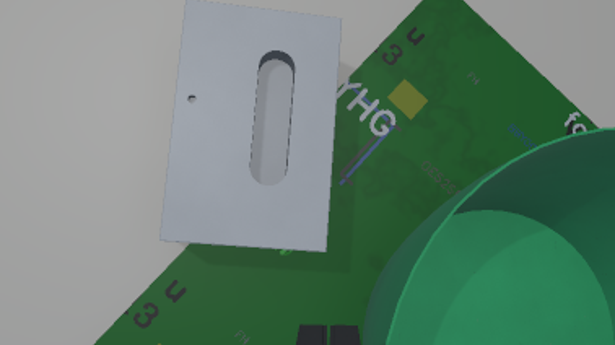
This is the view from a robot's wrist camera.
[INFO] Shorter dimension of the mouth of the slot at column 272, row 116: 19 millimetres
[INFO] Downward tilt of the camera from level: 80°
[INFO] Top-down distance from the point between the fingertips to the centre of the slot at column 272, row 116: 92 millimetres
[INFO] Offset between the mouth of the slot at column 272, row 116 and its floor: 14 millimetres
